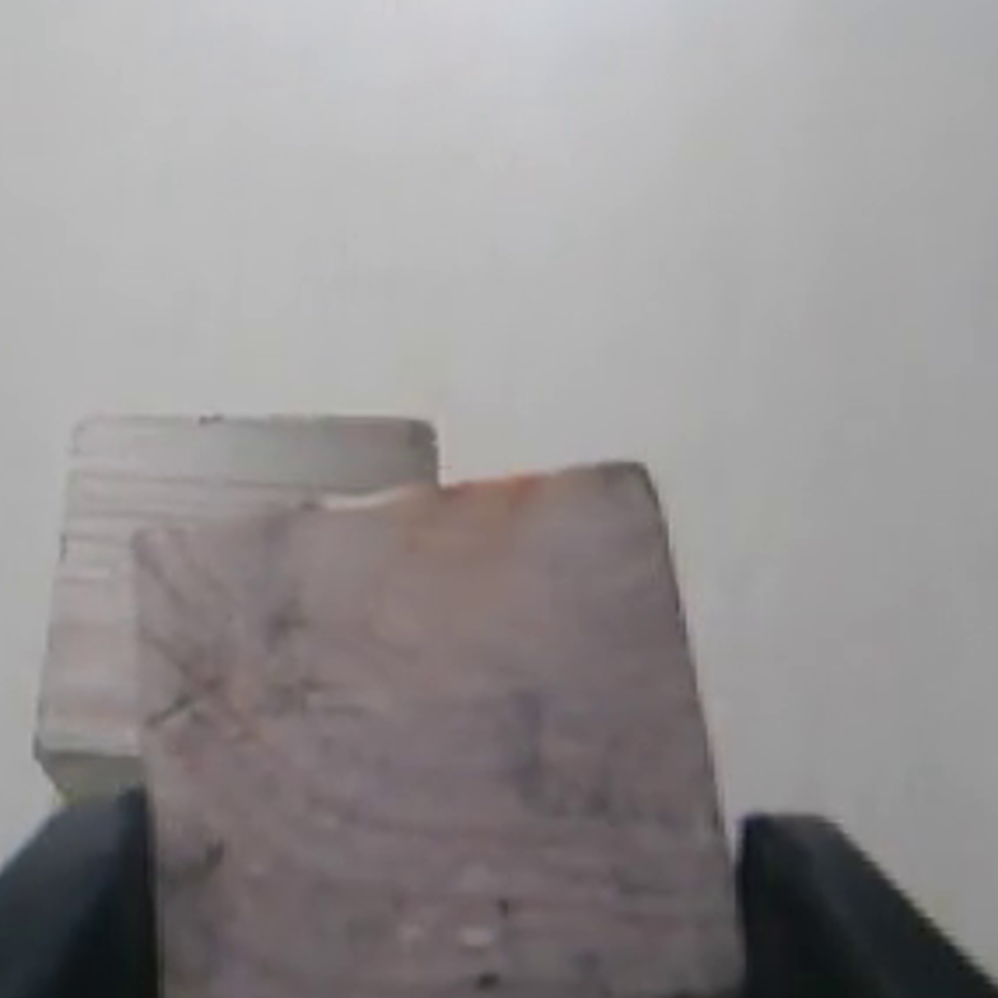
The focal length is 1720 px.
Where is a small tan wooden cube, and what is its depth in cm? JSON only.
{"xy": [548, 831], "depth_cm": 11.3}
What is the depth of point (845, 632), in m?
0.421
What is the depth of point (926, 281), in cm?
46.2
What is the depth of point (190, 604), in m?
0.121
